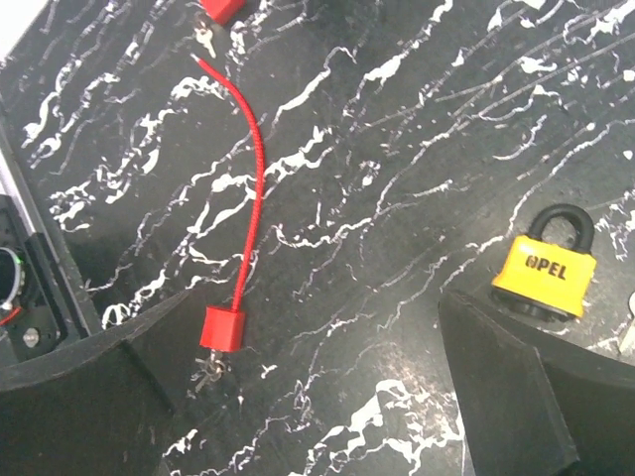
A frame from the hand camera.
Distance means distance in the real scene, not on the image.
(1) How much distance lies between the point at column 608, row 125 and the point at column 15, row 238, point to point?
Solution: 55.8 cm.
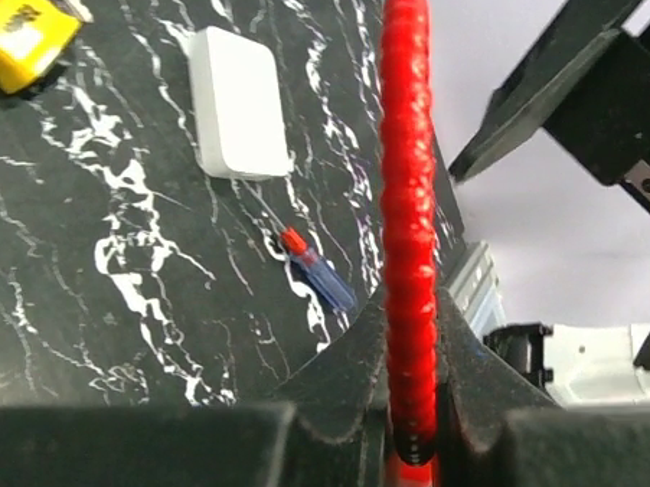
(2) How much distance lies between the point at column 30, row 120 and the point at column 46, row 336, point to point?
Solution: 11.3 cm.
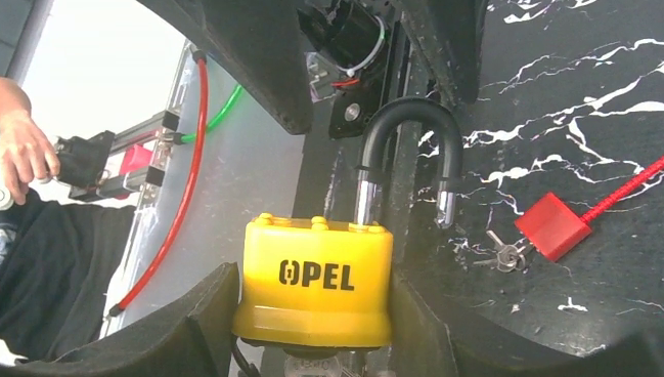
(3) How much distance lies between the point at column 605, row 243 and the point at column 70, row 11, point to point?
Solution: 227.8 cm.
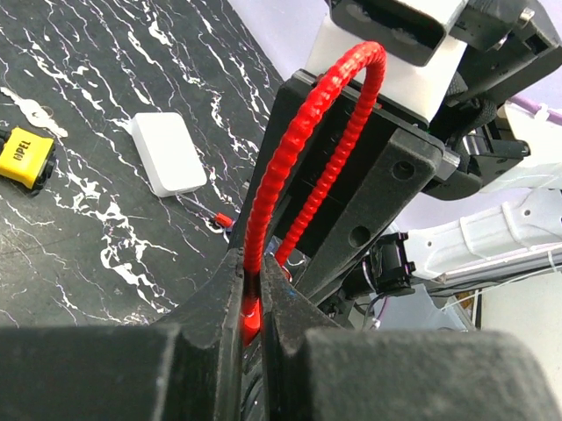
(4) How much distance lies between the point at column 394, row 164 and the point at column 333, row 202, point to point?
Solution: 4.0 cm.
